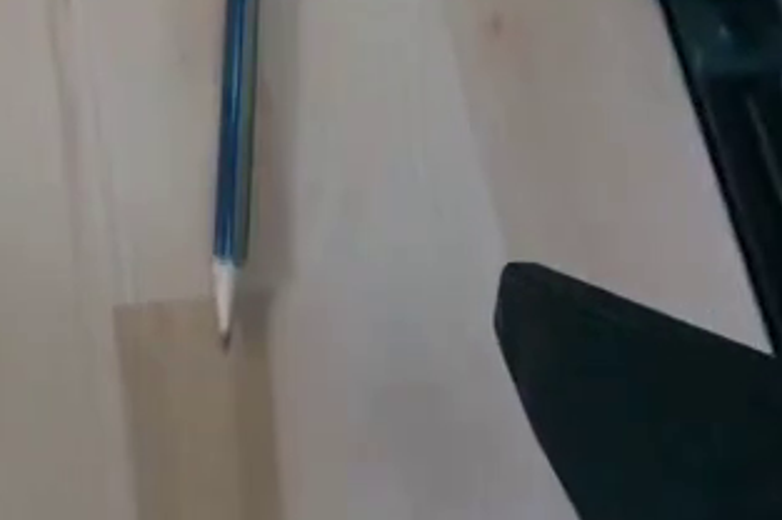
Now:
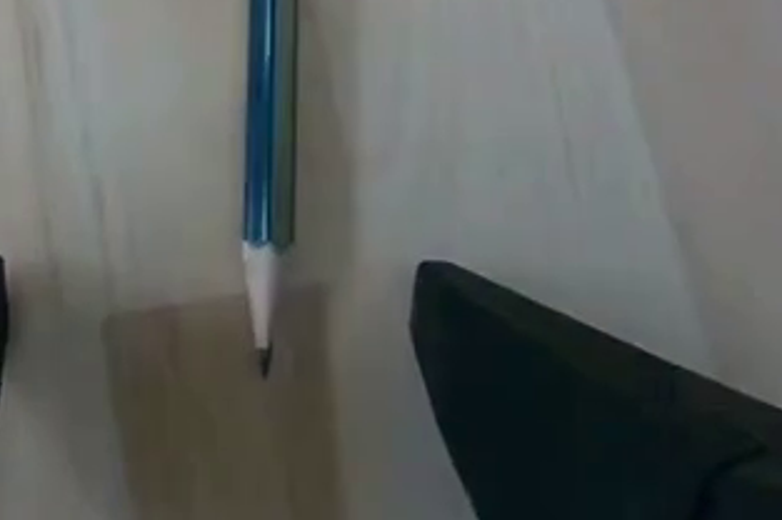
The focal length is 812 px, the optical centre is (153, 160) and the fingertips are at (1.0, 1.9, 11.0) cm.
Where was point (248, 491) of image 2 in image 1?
[213, 434]
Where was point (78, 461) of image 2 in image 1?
[93, 409]
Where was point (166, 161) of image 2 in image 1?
[159, 201]
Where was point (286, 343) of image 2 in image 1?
[242, 332]
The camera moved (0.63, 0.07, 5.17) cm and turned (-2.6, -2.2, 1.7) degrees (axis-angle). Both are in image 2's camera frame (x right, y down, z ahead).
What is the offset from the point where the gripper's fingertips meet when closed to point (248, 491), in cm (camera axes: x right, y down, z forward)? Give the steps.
Match in image 1: (213, 434)
Lens distortion: small
Without the rotation = (213, 434) rotated by (2.6, 2.2, -1.7) degrees = (251, 392)
Disparity in y = 392 - 491 = -99 px
Pixels from centre = 392 - 160 = 232 px
Depth = (focal length * move down - pixels from centre * move ahead) / disparity = (812 * 0.07 - 232 * 5.17) / (-99) = (56.84 - 1199.44) / (-99) = -1142.6 / (-99) = 11.5 cm
Right of the camera = (x - centre x) * depth / focal length = (248 - 153) * 11.5 / 812 = 1.3 cm
Down from the camera = (y - centre y) * depth / focal length = (491 - 160) * 11.5 / 812 = 4.7 cm
From the fingertips = (right, down, depth) - fingertips = (1.3, 4.7, 11.5) - (1.0, 1.9, 11.0) = (0.3, 2.8, 0.5) cm
If I closed now, would that point be between the fingertips? no
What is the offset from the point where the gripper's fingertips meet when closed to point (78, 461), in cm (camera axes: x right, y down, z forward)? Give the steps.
Match in image 1: (93, 409)
Lens distortion: small
Without the rotation = (93, 409) rotated by (2.6, 2.2, -1.7) degrees = (132, 370)
Disparity in y = 370 - 461 = -91 px
Pixels from centre = 370 - 160 = 210 px
Depth = (focal length * move down - pixels from centre * move ahead) / disparity = (812 * 0.07 - 210 * 5.17) / (-91) = (56.84 - 1085.7) / (-91) = -1028.86 / (-91) = 11.3 cm
Right of the camera = (x - centre x) * depth / focal length = (78 - 153) * 11.3 / 812 = -1.0 cm
Down from the camera = (y - centre y) * depth / focal length = (461 - 160) * 11.3 / 812 = 4.2 cm
From the fingertips = (right, down, depth) - fingertips = (-1.0, 4.2, 11.3) - (1.0, 1.9, 11.0) = (-2.0, 2.3, 0.3) cm
If I closed now, would that point be between the fingertips? no
